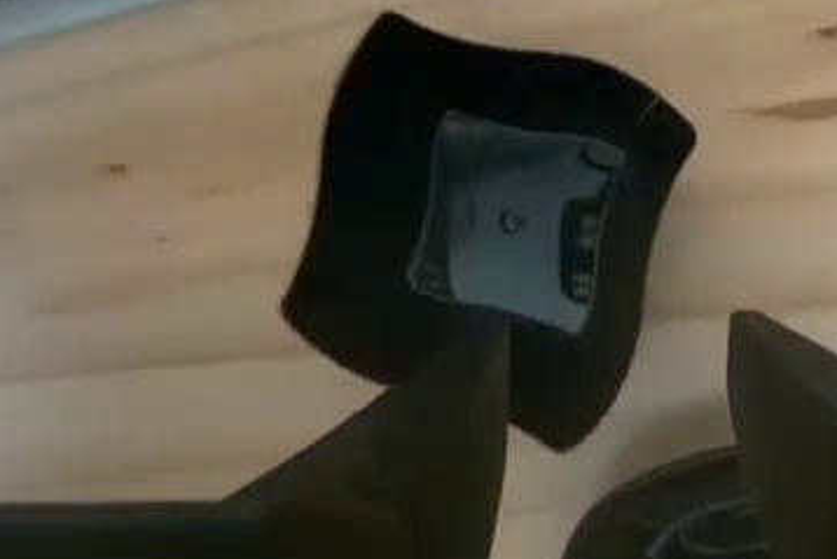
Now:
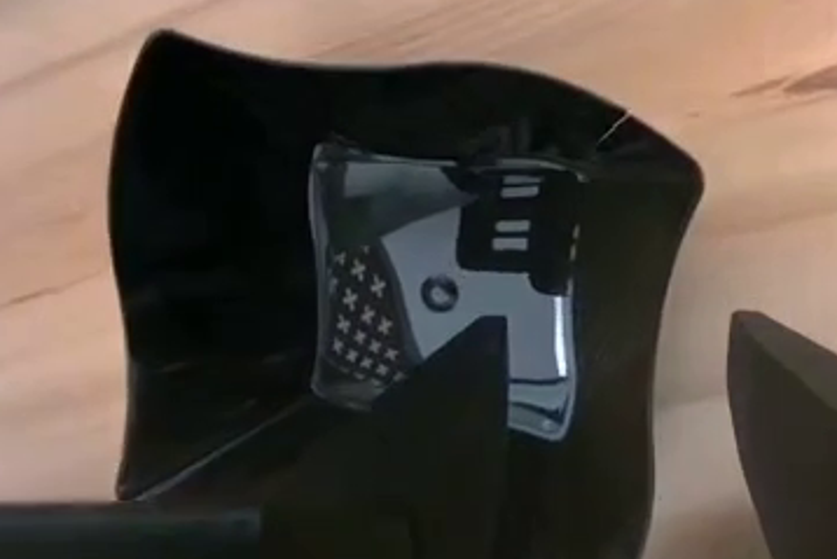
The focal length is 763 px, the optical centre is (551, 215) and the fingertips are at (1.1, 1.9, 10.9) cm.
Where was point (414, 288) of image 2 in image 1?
[495, 217]
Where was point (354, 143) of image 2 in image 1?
[478, 111]
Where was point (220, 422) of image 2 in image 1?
[349, 291]
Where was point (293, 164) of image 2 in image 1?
[431, 122]
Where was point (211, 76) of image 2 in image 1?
[408, 44]
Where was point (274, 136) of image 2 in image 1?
[433, 99]
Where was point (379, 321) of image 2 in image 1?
[464, 239]
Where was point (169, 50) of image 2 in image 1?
[388, 23]
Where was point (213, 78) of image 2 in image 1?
[409, 46]
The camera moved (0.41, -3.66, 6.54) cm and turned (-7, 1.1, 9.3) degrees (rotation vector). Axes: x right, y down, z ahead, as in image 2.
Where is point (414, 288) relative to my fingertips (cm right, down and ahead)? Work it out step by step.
In image 1: (495, 217)
Lens distortion: small
Without the rotation = (495, 217) rotated by (7, -1.1, -9.3) degrees = (473, 134)
Disparity in y = 134 - 288 = -154 px
Pixels from centre = 134 - 215 = -81 px
Depth = (focal length * move down - pixels from centre * move ahead) / disparity = (763 * (-3.66) - (-81) * 6.54) / (-154) = (-2792.58 - (-529.74)) / (-154) = -2262.84 / (-154) = 14.7 cm
Right of the camera = (x - centre x) * depth / focal length = (414 - 551) * 14.7 / 763 = -2.6 cm
Down from the camera = (y - centre y) * depth / focal length = (288 - 215) * 14.7 / 763 = 1.4 cm
From the fingertips = (right, down, depth) - fingertips = (-2.6, 1.4, 14.7) - (1.1, 1.9, 10.9) = (-3.7, -0.5, 3.8) cm
Would the fingertips close on that exact spot? no
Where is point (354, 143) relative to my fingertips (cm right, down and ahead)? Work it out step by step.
In image 1: (478, 111)
Lens distortion: small
Without the rotation = (478, 111) rotated by (7, -1.1, -9.3) degrees = (437, 29)
Disparity in y = 29 - 143 = -114 px
Pixels from centre = 29 - 215 = -186 px
Depth = (focal length * move down - pixels from centre * move ahead) / disparity = (763 * (-3.66) - (-186) * 6.54) / (-114) = (-2792.58 - (-1216.44)) / (-114) = -1576.14 / (-114) = 13.8 cm
Right of the camera = (x - centre x) * depth / focal length = (354 - 551) * 13.8 / 763 = -3.6 cm
Down from the camera = (y - centre y) * depth / focal length = (143 - 215) * 13.8 / 763 = -1.3 cm
From the fingertips = (right, down, depth) - fingertips = (-3.6, -1.3, 13.8) - (1.1, 1.9, 10.9) = (-4.7, -3.2, 2.9) cm
Would the fingertips close on that exact spot? no
